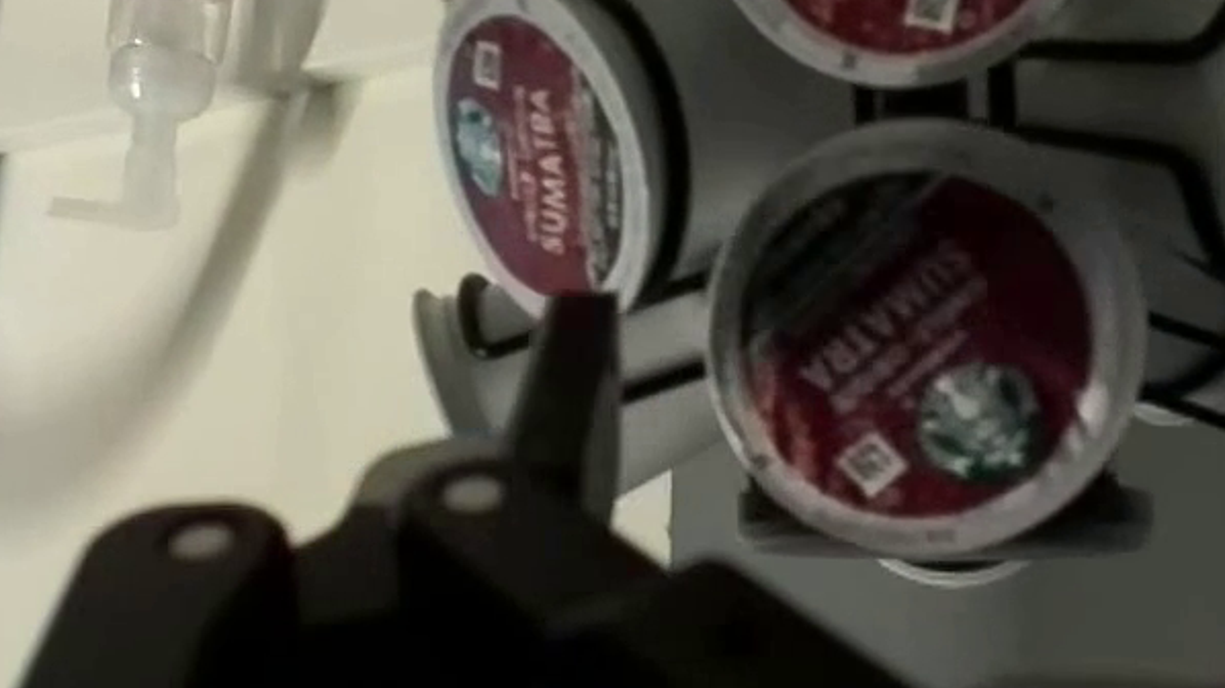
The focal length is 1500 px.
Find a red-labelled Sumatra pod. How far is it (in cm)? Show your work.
Position in the image: (933, 355)
Edge pixels: (880, 554), (975, 128)
Size in pixels = √((975 - 880)² + (554 - 128)²) = 436 px
Physical size ≈ 5.0 cm
Depth = focal length · physical size / size in pixels = 1500 · 5.0 / 436 = 17.2 cm
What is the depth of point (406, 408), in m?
0.639
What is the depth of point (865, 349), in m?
0.169
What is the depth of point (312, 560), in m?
0.113
